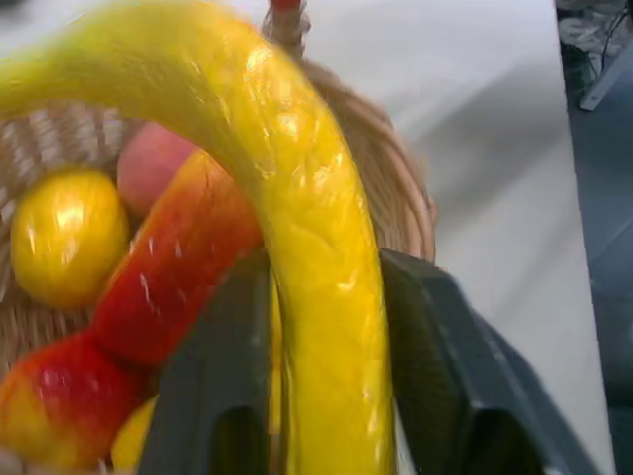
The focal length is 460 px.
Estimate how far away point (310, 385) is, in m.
0.07
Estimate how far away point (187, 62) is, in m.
0.09
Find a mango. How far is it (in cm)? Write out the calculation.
Pixel: (57, 410)
Endpoints: (9, 372), (117, 432)
Size in pixels = sqrt((117 - 9)**2 + (432 - 372)**2) = 124 px
Physical size ~ 4.7 cm
Depth = focal length * physical size / size in pixels = 460 * 4.7 / 124 = 17.4 cm
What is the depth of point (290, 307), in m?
0.08
